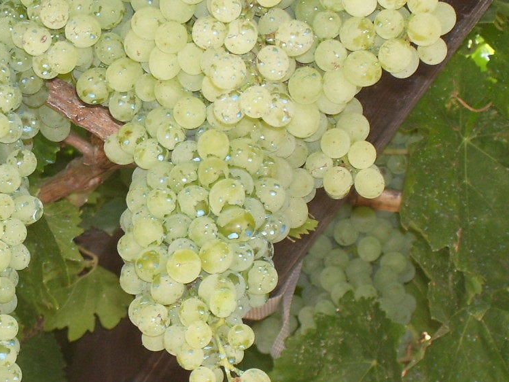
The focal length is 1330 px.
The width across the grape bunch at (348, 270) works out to 3 in.
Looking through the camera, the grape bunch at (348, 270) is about 33 in away.
